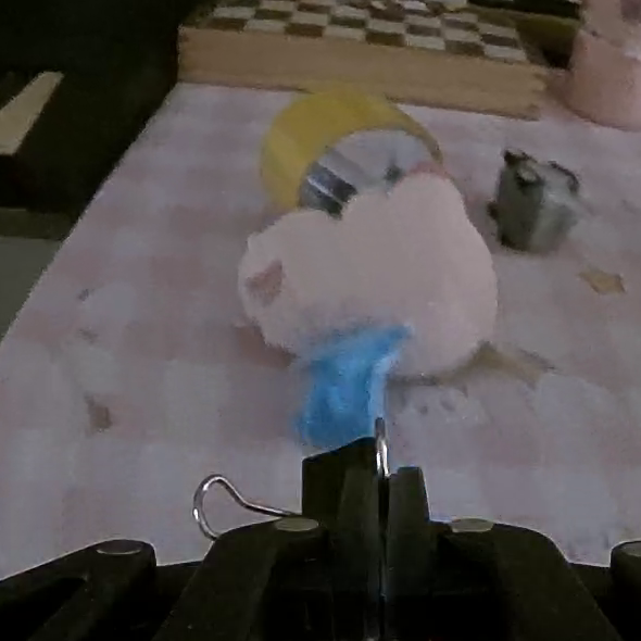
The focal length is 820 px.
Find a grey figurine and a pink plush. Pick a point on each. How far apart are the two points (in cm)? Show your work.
Grey figurine: pixel (539, 205), depth ≈ 43.5 cm
Pink plush: pixel (405, 254), depth ≈ 31.8 cm
Offset across the image ≈ 8.0 cm
Depth offset = 43.5 - 31.8 = 11.7 cm
Distance = √(offset across the image² + depth offset²) = √(8.0² + 11.7²) = 14.2 cm
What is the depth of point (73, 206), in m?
0.48
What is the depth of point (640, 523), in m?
0.30
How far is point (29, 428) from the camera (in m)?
0.30
